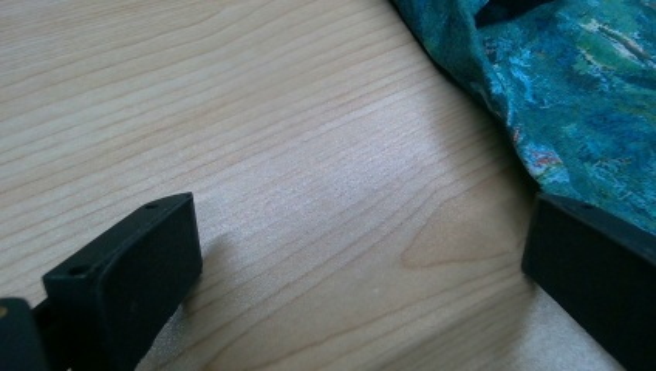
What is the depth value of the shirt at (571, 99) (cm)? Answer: Roughly 12.2 cm.
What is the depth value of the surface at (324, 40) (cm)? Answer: Roughly 13.8 cm.
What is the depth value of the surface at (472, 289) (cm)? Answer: Roughly 9.4 cm.
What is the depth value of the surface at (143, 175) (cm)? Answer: Roughly 11.0 cm.
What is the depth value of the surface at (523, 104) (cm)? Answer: Roughly 12.1 cm.
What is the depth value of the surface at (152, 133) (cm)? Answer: Roughly 11.7 cm.
